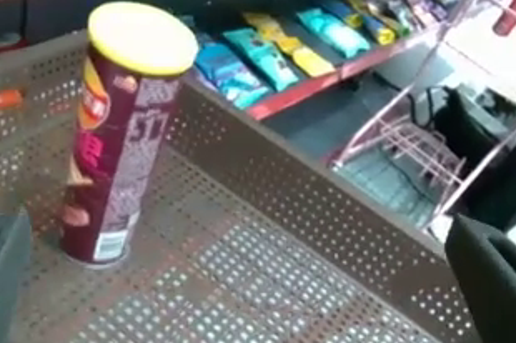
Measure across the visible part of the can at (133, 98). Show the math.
Physical span: about 20.6 cm
Edge pixels: (111, 262), (147, 6)
Apparent span = sqrt((147 - 111)^2 + (262 - 6)^2) = 259 px
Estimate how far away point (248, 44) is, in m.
1.156
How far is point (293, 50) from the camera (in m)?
1.217
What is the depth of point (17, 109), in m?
0.527
